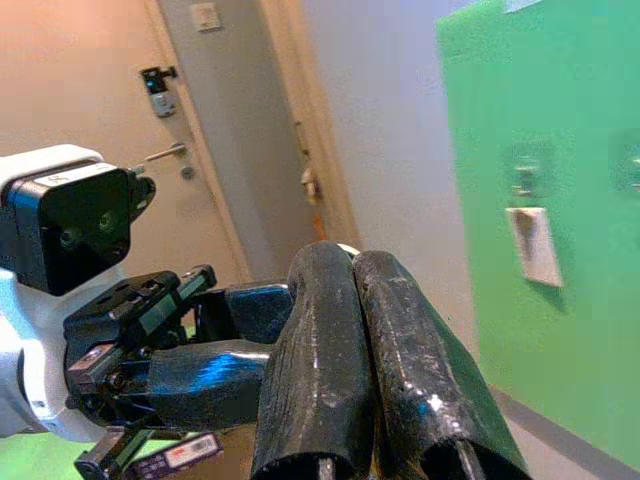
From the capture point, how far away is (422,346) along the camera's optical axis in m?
0.06

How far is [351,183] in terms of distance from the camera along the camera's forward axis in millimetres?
796

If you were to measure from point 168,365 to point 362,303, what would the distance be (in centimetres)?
7.7

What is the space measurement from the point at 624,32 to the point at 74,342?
40.1cm

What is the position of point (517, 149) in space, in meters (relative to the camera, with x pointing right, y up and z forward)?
(0.206, 0.088, 0.406)

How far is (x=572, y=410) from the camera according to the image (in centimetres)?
44.9

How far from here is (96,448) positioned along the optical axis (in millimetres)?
133

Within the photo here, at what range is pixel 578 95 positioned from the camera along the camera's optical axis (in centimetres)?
33.9

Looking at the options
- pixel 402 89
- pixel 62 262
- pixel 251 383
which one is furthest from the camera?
pixel 402 89

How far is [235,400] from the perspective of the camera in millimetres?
110

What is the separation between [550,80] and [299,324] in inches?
15.41

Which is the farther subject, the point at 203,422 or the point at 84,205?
the point at 84,205

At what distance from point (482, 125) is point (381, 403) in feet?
1.44

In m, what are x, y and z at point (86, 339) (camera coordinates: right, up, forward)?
(-0.082, -0.037, 0.145)

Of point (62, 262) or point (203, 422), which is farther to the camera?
point (62, 262)

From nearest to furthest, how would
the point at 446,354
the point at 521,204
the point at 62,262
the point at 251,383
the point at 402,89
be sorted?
the point at 446,354 → the point at 251,383 → the point at 62,262 → the point at 521,204 → the point at 402,89

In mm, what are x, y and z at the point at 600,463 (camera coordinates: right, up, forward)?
(326, -259, 455)

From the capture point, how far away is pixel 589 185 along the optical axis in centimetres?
35.3

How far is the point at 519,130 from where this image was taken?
1.306 feet

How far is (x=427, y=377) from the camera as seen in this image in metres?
0.06

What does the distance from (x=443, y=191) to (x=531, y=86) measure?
188mm

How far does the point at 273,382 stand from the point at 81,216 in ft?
0.39
